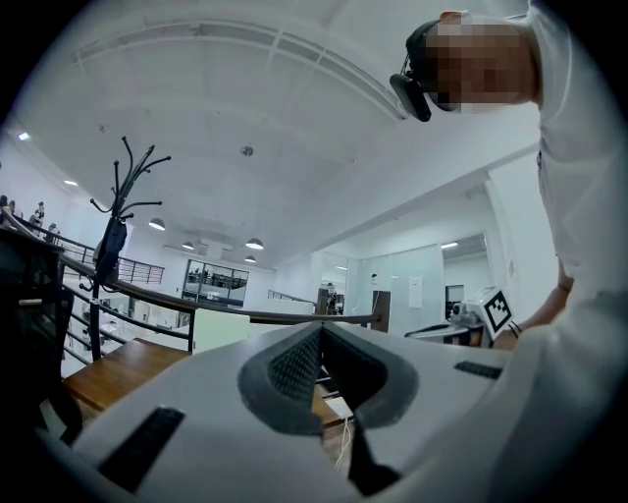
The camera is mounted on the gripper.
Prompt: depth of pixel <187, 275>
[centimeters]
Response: 561.2 cm or so.

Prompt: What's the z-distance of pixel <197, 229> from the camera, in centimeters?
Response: Somewhere near 582.8 cm.

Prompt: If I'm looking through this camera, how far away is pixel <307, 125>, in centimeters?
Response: Depth: 194.1 cm.

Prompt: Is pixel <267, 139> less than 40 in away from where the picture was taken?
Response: no

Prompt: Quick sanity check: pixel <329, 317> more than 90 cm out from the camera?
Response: yes

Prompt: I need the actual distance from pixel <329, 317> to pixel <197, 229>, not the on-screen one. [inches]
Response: I get 296.2 in.

